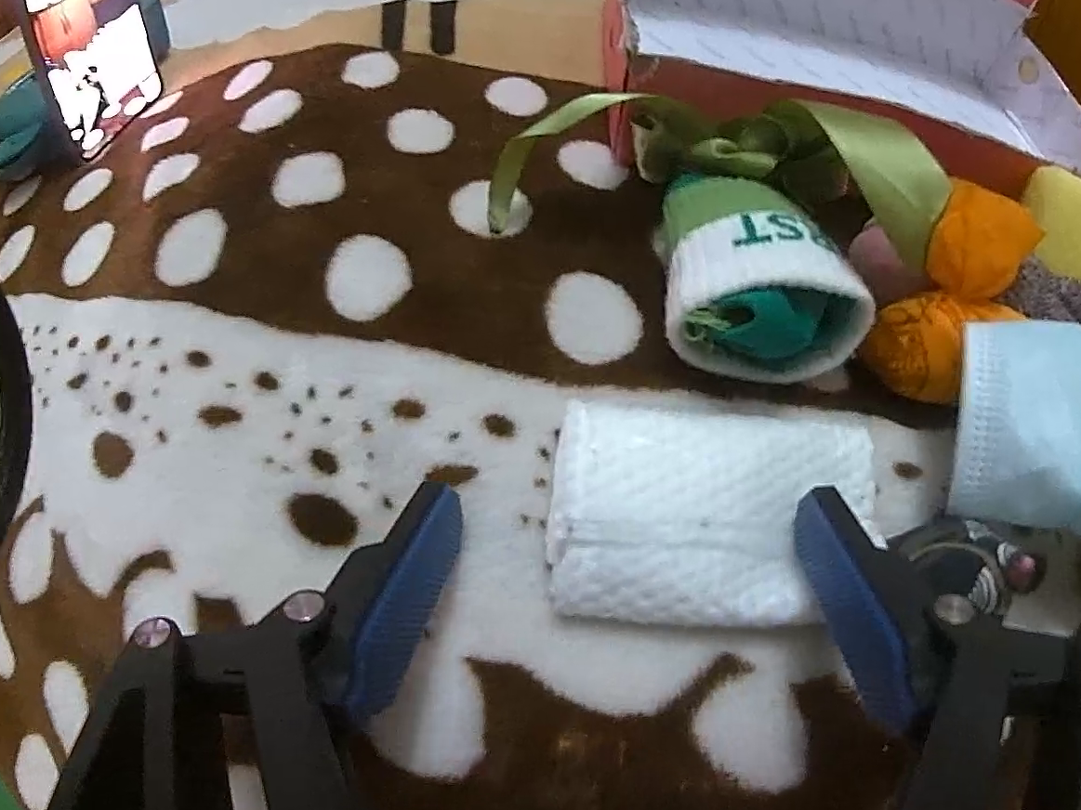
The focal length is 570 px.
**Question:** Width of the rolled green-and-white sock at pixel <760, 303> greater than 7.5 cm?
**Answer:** no

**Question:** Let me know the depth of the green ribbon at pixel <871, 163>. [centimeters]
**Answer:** About 12.6 cm from the camera.

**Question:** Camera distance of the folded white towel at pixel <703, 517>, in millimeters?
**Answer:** I'd estimate 106 mm.

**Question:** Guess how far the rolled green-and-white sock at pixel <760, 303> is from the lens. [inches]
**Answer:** Its depth is about 5.0 in.

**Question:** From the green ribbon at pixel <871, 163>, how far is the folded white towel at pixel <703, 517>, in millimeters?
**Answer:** Straight line: 92 mm.

